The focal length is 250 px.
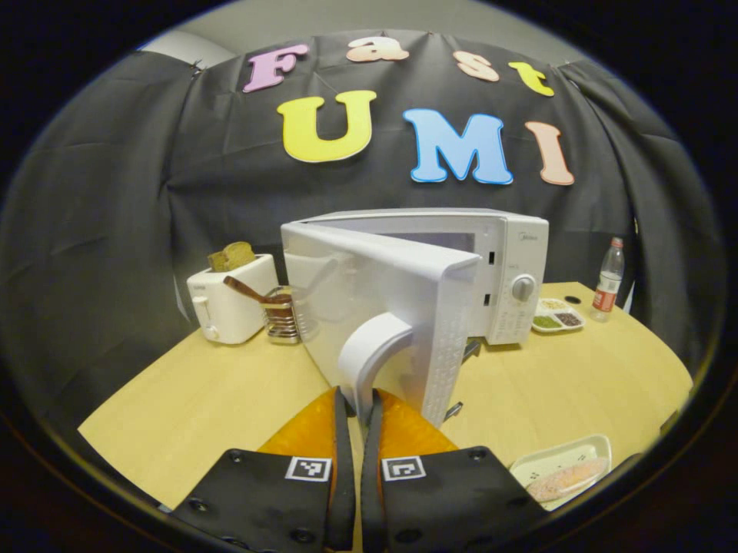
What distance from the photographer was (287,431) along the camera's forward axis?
0.083m

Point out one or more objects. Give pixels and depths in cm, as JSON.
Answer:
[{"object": "microwave door", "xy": [372, 307], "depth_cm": 14.9}]

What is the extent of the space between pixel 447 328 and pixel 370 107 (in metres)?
0.856

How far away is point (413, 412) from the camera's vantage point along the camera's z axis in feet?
0.334

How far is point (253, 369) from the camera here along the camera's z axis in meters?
0.389

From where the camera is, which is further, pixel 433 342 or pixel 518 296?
pixel 518 296

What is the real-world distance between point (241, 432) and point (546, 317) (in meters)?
0.657

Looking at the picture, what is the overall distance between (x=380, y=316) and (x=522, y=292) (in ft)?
1.078

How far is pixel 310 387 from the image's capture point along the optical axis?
34.6 cm

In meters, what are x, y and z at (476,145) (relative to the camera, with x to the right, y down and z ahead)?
(0.369, -0.505, 0.666)

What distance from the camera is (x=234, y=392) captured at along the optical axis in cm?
31.8

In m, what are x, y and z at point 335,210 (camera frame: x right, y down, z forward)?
(-0.105, -0.239, 0.754)

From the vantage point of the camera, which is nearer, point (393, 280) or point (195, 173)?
point (393, 280)

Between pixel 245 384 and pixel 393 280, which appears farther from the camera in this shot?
pixel 245 384

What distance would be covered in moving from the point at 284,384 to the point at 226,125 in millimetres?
974

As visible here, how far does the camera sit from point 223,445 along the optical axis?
20.4 cm

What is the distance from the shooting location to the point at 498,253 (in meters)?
0.354

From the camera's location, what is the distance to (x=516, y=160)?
2.186 feet
